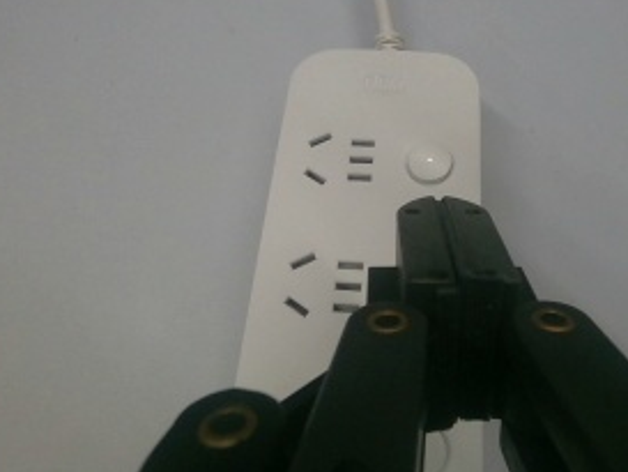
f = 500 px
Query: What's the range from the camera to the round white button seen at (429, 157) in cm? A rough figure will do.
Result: 16 centimetres.
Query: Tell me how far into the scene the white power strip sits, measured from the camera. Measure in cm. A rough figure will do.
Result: 16 centimetres.
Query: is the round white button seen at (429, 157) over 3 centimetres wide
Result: No.
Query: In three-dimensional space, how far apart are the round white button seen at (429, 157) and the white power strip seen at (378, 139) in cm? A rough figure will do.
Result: 2 centimetres.
